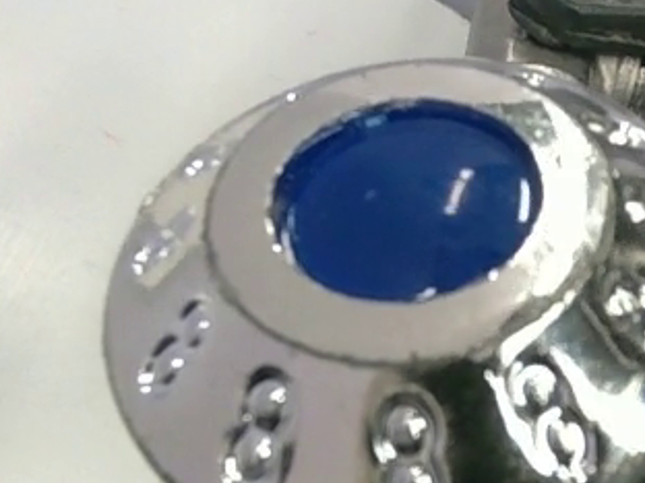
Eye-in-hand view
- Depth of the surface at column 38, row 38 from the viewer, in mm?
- 627 mm or so.
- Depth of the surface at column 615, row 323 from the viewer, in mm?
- 59 mm or so.
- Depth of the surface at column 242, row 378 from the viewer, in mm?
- 64 mm or so.
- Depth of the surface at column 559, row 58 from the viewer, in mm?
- 135 mm or so.
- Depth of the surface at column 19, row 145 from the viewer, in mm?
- 583 mm or so.
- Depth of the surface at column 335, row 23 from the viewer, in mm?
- 742 mm or so.
